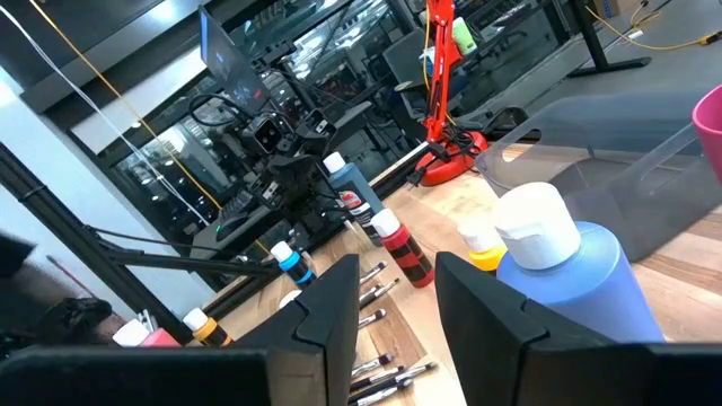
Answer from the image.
**A gripper heading camera-left to come level with the white cap at column 537, row 230 halts here. Which error is this, stopped short or overshot?**
overshot

**Starting from the centre of the picture, which direction leads away from the yellow bottle at column 487, row 248, right or left?**
left

